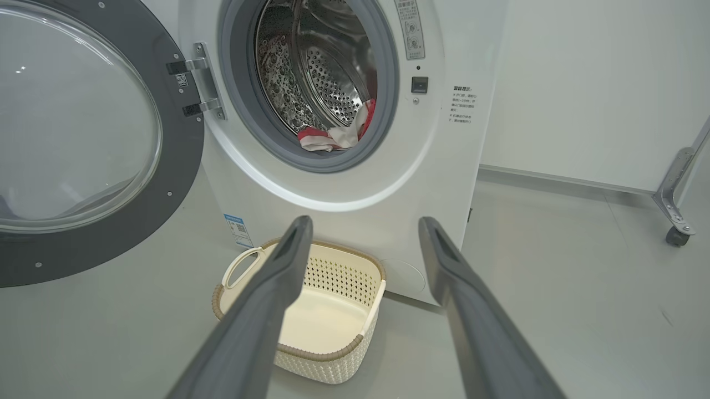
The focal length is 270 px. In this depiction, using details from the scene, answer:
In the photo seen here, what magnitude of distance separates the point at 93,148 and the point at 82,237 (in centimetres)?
12.5

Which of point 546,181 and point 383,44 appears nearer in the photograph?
point 383,44

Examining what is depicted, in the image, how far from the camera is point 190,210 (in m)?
0.924

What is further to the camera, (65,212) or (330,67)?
(330,67)

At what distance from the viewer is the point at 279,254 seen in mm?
80

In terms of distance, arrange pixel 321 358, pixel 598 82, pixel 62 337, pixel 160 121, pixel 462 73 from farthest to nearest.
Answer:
pixel 598 82 > pixel 62 337 > pixel 160 121 > pixel 321 358 > pixel 462 73

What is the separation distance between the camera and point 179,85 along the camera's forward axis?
17.44 inches

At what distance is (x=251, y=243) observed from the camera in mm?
698

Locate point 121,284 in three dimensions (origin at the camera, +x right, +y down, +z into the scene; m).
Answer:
(-0.590, 0.225, 0.675)

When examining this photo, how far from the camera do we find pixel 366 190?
488 mm

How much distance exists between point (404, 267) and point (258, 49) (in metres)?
0.501

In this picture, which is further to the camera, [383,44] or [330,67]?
[330,67]

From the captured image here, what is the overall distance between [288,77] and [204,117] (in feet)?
0.977

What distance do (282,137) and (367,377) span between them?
46.9 centimetres

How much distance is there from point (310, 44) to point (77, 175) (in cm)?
60.0

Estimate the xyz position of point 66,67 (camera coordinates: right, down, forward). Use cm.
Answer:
(-35.6, -15.9, 31.9)

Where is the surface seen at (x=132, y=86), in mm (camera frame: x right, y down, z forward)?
(-318, -159, 384)

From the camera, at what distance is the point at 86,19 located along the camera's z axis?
0.323 meters

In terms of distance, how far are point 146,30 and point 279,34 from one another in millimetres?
357

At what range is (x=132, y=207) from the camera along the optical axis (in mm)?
417

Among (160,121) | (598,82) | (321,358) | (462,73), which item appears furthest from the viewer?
(598,82)

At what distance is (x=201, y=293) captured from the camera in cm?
64.1

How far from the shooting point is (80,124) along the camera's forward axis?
346 mm
